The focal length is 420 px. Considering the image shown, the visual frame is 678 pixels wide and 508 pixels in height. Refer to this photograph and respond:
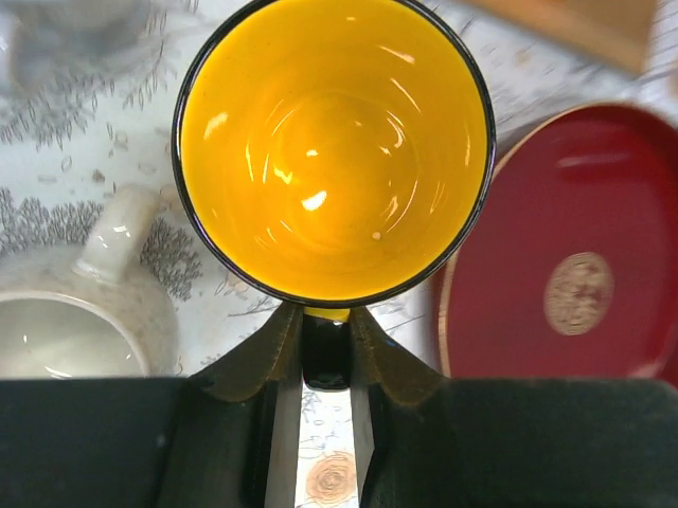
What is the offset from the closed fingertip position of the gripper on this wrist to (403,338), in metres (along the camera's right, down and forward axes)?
(0.053, 0.039, 0.147)

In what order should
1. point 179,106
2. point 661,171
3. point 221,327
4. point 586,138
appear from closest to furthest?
point 179,106, point 221,327, point 586,138, point 661,171

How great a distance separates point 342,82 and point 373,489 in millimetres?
120

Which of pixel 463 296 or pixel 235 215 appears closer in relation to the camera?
pixel 235 215

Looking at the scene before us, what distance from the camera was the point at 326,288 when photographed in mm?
128

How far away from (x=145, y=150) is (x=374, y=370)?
19.7 cm

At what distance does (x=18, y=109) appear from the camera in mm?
204

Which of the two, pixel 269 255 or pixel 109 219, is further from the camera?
pixel 109 219

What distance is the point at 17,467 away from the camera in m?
0.030

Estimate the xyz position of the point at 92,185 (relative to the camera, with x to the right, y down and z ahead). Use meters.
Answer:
(-0.126, -0.038, 0.219)

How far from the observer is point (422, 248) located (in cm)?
13.2

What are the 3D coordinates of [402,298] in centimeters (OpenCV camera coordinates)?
(5.0, 2.9, 29.2)

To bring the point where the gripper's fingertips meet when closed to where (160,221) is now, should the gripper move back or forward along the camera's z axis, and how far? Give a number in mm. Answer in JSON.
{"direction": "forward", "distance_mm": 83}

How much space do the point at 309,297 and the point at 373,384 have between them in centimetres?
5.2

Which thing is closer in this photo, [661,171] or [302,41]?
[302,41]

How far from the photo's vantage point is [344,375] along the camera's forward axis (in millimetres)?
136

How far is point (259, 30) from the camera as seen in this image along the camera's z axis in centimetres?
11.6

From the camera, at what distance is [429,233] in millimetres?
134

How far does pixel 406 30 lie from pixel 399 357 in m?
0.089

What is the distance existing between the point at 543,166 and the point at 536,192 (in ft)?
0.066

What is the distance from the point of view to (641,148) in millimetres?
344

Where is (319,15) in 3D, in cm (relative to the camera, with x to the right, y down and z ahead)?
(-0.3, -6.8, 11.6)

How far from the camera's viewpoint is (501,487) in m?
0.029

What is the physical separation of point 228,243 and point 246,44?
2.24 inches

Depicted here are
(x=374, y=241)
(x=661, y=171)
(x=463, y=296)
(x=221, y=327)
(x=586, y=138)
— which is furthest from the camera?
(x=661, y=171)

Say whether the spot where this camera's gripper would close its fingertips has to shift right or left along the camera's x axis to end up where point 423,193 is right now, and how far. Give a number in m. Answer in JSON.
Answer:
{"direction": "right", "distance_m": 0.033}

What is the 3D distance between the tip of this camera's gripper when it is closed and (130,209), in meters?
0.086
